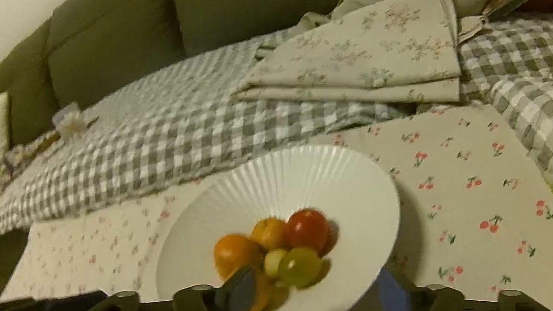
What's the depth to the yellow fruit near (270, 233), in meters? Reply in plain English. The z-distance from the camera to the yellow fruit near (270, 233) is 0.280 meters.
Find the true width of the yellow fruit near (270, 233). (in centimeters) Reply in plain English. For the yellow fruit near (270, 233), the width is 3.0 centimeters.
